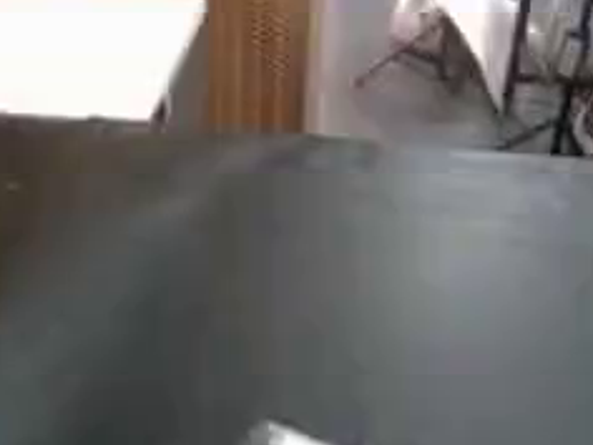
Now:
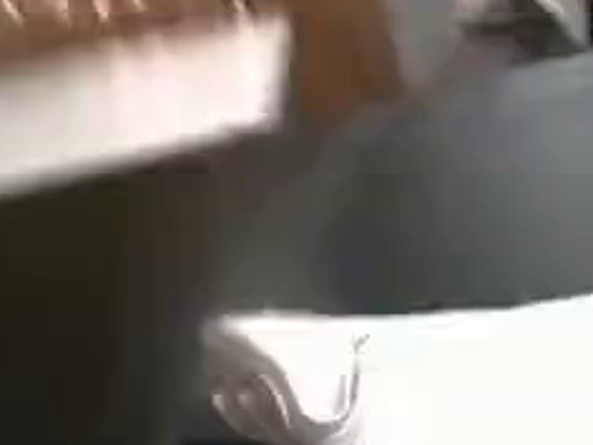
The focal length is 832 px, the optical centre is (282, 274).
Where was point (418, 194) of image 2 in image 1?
[270, 257]
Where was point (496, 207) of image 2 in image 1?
[348, 302]
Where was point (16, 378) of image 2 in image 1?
out of view
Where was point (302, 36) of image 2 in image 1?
[222, 13]
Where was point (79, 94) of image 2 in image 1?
out of view
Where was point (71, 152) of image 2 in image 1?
out of view
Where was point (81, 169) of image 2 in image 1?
out of view
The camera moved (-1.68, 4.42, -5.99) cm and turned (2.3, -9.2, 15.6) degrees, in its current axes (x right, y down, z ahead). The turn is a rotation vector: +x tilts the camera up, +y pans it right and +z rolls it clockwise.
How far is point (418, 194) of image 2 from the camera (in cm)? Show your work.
Match in image 1: (270, 257)
Lens distortion: small
With the camera's turn undone = (270, 257) rotated by (-2.3, 9.2, -15.6) degrees = (403, 276)
Parallax in y = 276 - 194 = 82 px
Pixels from centre = 276 - 274 = 2 px
Depth = (focal length * move down - pixels from centre * move ahead) / parallax = (832 * 4.42 - 2 * (-5.99)) / 82 = (3677.44 - (-11.98)) / 82 = 3689.42 / 82 = 45.0 cm
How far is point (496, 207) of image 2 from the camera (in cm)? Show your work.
Match in image 1: (348, 302)
Lens distortion: small
With the camera's turn undone = (348, 302) rotated by (-2.3, 9.2, -15.6) degrees = (494, 299)
Parallax in y = 299 - 207 = 92 px
Pixels from centre = 299 - 274 = 25 px
Depth = (focal length * move down - pixels from centre * move ahead) / parallax = (832 * 4.42 - 25 * (-5.99)) / 92 = (3677.44 - (-149.75)) / 92 = 3827.19 / 92 = 41.6 cm
